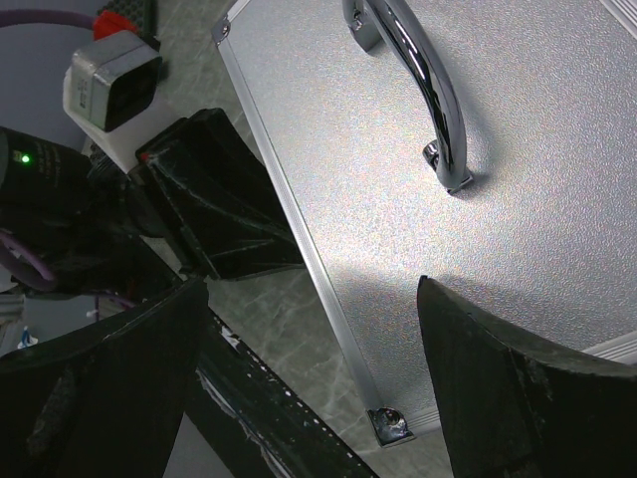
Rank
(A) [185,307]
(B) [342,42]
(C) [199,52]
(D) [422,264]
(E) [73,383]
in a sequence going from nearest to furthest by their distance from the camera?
(E) [73,383] → (A) [185,307] → (D) [422,264] → (B) [342,42] → (C) [199,52]

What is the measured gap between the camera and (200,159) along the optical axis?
0.249 m

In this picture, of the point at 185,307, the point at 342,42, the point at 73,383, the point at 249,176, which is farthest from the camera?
the point at 249,176

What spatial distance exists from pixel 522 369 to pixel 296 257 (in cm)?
19.3

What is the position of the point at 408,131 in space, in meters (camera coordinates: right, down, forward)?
(0.035, -0.045, 0.167)

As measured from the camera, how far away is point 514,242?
0.141m

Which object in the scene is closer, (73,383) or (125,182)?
(73,383)

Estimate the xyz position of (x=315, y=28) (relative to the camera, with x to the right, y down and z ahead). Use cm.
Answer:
(-0.6, -10.7, 19.9)

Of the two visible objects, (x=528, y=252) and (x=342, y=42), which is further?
(x=342, y=42)

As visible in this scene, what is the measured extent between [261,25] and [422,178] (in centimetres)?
13.6

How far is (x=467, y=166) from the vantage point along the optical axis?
153 mm

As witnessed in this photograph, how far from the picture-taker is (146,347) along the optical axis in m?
0.099

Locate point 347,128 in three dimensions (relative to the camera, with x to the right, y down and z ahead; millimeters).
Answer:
(10, -51, 183)

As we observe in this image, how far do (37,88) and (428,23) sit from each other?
688mm

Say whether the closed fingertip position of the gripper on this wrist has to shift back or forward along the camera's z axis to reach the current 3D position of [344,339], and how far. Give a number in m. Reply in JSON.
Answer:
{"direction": "forward", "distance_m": 0.023}

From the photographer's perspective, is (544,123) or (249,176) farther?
(249,176)

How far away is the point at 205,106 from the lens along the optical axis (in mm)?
491

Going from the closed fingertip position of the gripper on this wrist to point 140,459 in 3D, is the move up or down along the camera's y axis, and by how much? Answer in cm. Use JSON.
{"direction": "down", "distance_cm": 3.7}

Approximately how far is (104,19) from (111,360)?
8.19 inches

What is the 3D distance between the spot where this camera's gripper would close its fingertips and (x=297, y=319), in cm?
24.4

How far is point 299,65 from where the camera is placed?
0.202 meters

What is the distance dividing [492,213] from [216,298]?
0.364 metres

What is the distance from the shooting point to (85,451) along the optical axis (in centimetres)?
7.5

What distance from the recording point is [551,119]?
0.139m

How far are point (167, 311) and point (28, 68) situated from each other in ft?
2.277

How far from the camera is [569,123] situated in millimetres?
135

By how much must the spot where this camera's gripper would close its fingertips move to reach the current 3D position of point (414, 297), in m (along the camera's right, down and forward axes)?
(0.041, 0.006, 0.009)
